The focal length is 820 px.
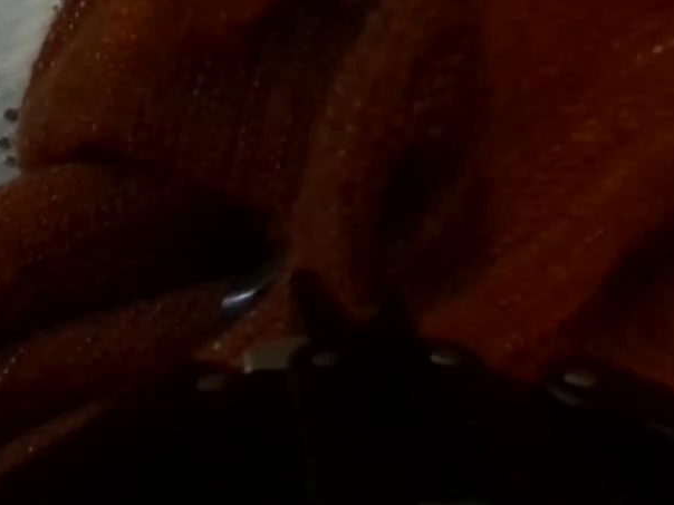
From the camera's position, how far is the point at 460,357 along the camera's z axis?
134 mm

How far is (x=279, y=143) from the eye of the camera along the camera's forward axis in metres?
0.222

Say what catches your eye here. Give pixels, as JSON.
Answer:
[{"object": "small glint", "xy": [239, 301]}]

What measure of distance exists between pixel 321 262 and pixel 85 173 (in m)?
0.095

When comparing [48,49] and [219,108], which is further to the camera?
[48,49]

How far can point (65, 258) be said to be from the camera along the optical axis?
0.242m

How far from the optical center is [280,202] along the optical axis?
227mm

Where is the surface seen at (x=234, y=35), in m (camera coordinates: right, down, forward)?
(-0.026, -0.057, 0.210)

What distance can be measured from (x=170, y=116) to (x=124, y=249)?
0.169ft

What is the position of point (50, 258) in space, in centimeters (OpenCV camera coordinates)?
(-8.8, 0.2, 24.1)

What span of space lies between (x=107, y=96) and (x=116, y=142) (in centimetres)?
1.2

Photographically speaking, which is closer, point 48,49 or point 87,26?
point 87,26

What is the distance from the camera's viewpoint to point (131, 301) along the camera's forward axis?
10.35 inches

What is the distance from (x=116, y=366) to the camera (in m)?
0.265

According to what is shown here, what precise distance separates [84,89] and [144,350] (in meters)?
0.091

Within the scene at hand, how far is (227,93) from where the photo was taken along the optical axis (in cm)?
21.5

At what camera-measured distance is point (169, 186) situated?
23.3 cm

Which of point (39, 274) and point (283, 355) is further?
point (39, 274)
